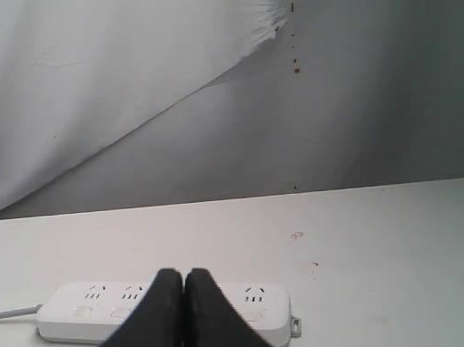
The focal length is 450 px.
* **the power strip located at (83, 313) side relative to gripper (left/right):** left
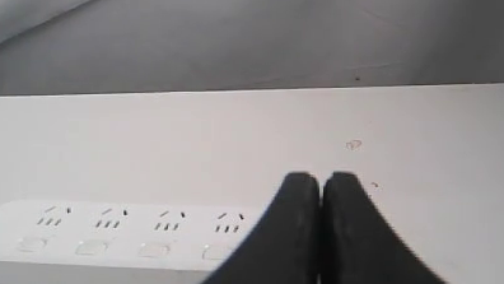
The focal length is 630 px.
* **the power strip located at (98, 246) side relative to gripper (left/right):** left
